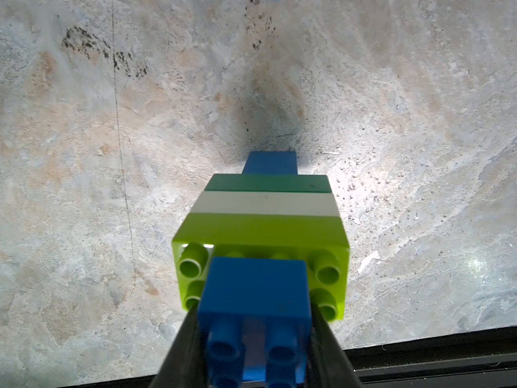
Is the blue brick at pixel [254, 314]'s width under 5.2 centimetres? (Y/N)
Answer:
Y
Not the pixel distance, the real one: how far is the green block at pixel [275, 182] from the blue brick at pixel [254, 314] in cm? Digits only.
Answer:
6.9
Which object lies further away from the lens, the blue brick at pixel [254, 314] or the green block at pixel [275, 182]?
Answer:
green block
